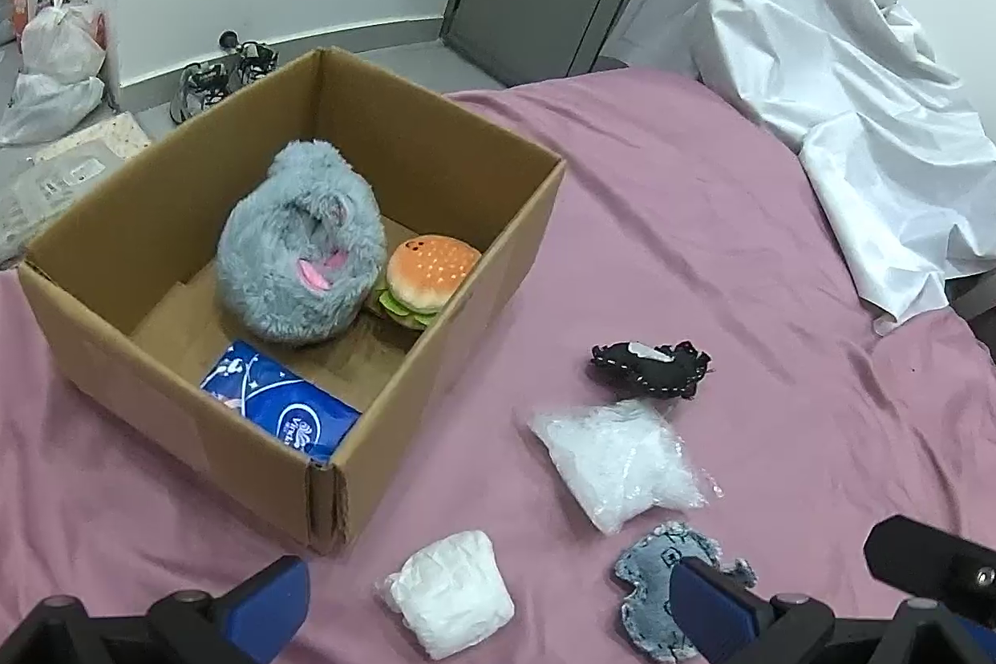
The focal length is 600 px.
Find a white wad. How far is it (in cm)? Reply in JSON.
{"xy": [454, 592], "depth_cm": 22.2}
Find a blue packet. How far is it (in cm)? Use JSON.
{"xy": [281, 411], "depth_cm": 23.4}
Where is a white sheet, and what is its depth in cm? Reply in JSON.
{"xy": [859, 127], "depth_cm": 56.6}
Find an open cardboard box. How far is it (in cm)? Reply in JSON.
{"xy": [370, 439], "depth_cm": 17.9}
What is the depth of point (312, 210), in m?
0.24
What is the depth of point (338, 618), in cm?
22.4
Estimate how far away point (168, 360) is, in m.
0.25
